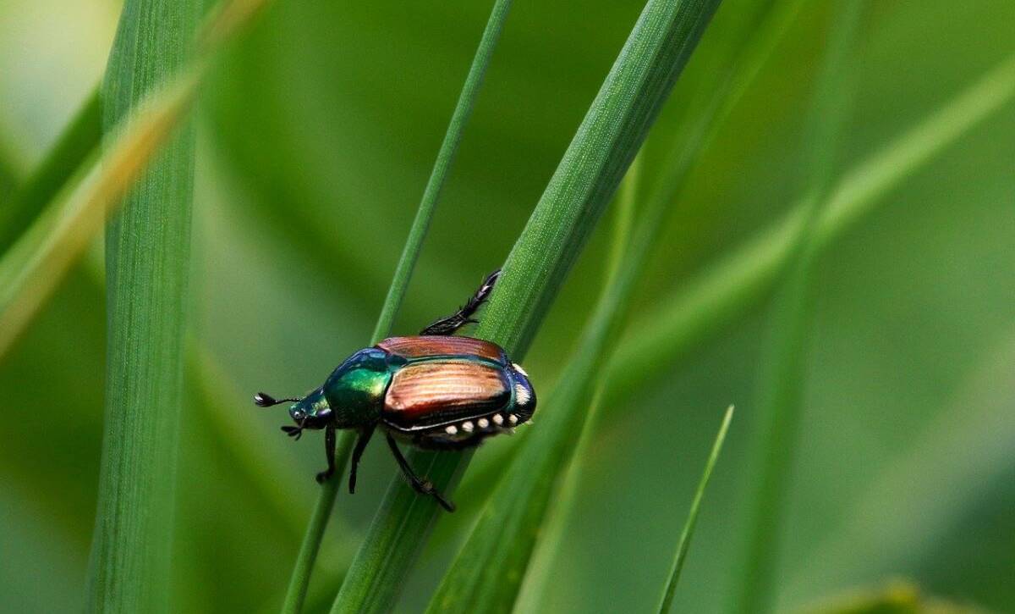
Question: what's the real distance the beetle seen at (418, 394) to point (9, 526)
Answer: About 2.3 cm, straight-line.

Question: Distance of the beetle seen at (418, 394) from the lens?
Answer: Roughly 5.4 cm from the viewpoint.

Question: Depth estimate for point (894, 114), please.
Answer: About 7.0 cm.

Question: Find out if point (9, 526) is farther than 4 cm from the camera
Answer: Yes

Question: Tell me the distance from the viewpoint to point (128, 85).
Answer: Roughly 3.7 cm from the viewpoint.

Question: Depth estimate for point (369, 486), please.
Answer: 6.8 cm, roughly.

